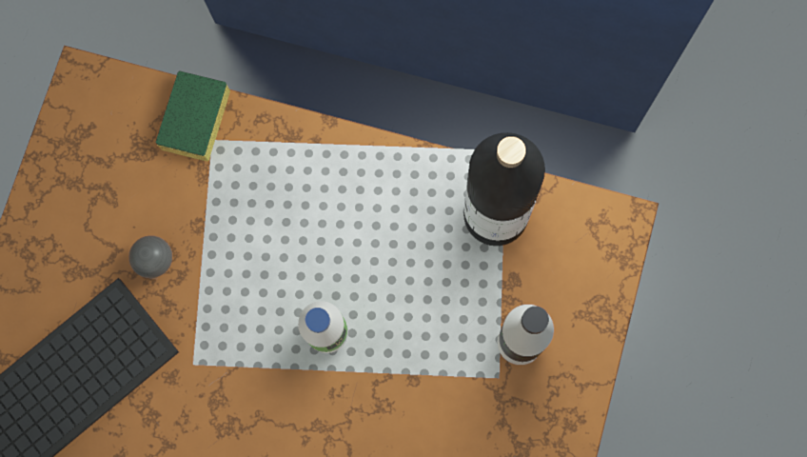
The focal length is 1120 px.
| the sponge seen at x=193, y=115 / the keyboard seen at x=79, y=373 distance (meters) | 0.37 |
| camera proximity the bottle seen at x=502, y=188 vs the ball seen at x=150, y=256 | bottle |
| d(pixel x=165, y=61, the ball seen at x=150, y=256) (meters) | 0.92 |
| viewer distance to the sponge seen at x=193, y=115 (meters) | 1.52 |
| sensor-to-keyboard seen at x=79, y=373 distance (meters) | 1.46 |
